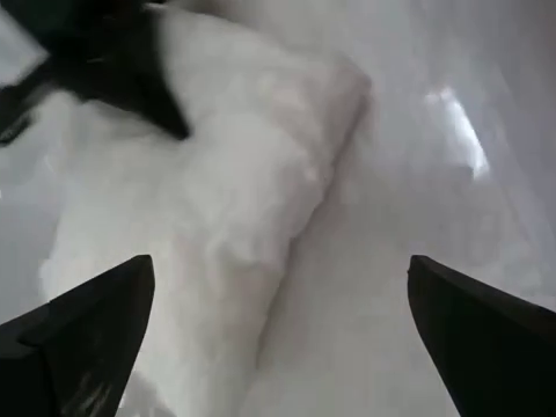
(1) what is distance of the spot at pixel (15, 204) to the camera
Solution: 36.6 centimetres
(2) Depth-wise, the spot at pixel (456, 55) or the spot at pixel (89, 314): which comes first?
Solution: the spot at pixel (89, 314)
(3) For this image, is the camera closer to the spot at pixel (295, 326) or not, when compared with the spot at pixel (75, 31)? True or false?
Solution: false
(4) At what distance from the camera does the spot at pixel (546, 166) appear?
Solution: 22.5 centimetres
